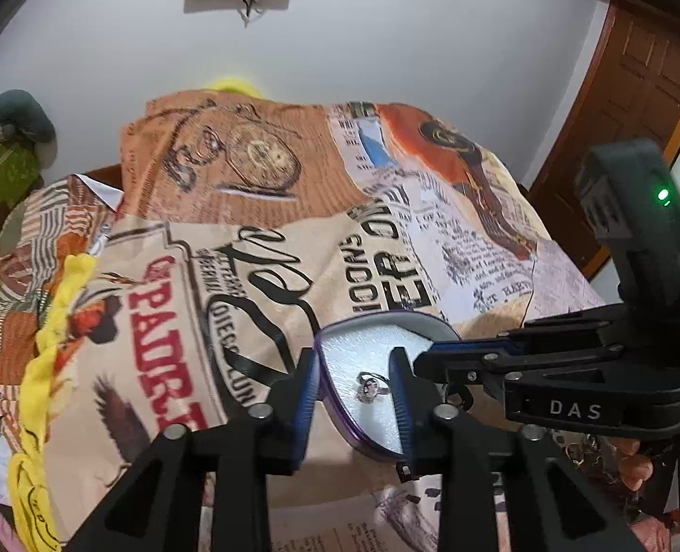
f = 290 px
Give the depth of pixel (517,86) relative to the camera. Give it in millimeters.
1227
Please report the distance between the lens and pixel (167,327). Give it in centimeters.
17.2
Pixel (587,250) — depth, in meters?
1.380
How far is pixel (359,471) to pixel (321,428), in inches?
1.5
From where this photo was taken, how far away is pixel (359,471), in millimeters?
152
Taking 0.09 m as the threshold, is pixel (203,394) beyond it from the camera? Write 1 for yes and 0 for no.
1
